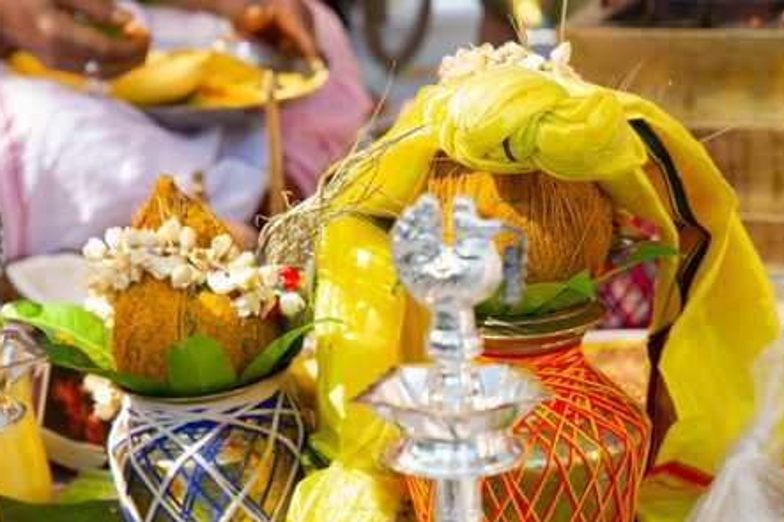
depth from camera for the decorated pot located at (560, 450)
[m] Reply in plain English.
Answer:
The camera is 1.55 metres from the decorated pot located at (560, 450).
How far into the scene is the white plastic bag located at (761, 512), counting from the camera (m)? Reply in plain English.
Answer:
About 1.60 metres.
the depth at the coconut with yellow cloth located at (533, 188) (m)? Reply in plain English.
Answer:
The camera is 1.56 metres from the coconut with yellow cloth located at (533, 188).
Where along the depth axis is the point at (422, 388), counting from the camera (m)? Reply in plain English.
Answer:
The camera is 1.23 metres from the point at (422, 388).
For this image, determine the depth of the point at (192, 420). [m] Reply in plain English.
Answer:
1.63 metres or so.
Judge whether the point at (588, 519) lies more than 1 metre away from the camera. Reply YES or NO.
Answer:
YES.
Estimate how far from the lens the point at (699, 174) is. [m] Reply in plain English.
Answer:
1.64 metres.
